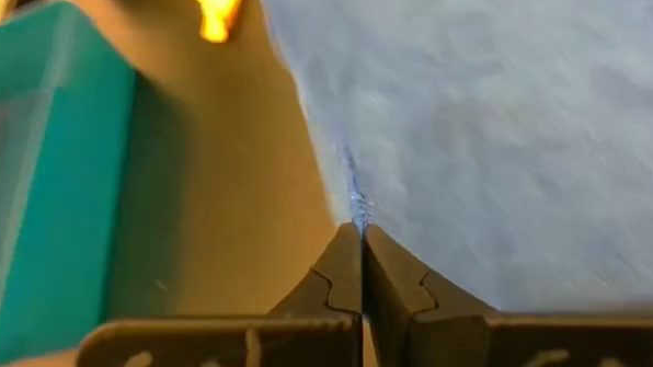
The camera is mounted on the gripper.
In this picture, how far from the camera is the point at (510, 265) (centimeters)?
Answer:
16.9 centimeters
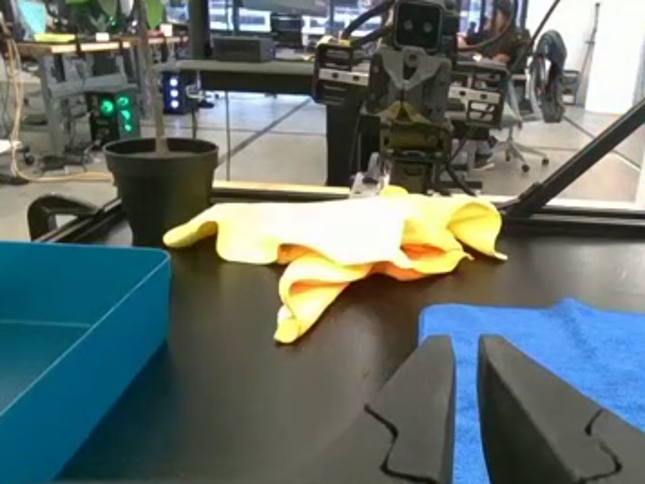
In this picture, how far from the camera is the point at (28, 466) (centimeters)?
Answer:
30.6 centimeters
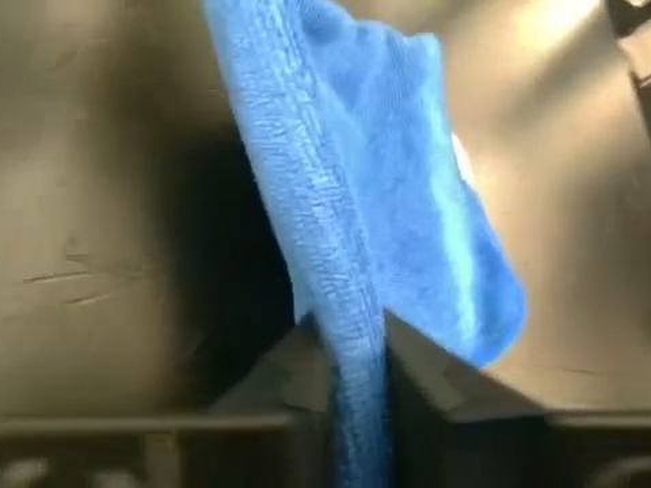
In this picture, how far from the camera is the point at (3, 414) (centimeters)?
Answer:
9.6 centimeters
